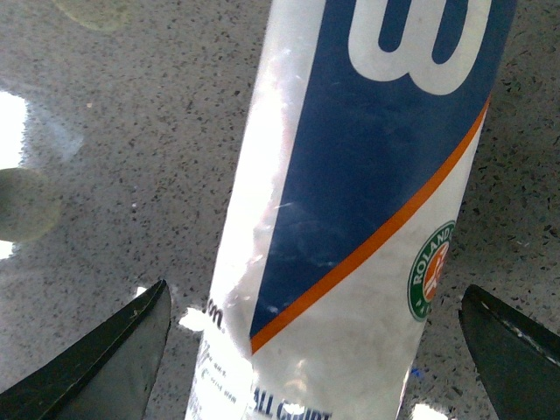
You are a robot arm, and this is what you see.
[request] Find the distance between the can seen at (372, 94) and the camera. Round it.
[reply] 0.08 m.
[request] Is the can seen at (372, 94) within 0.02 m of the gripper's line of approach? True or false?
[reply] False.
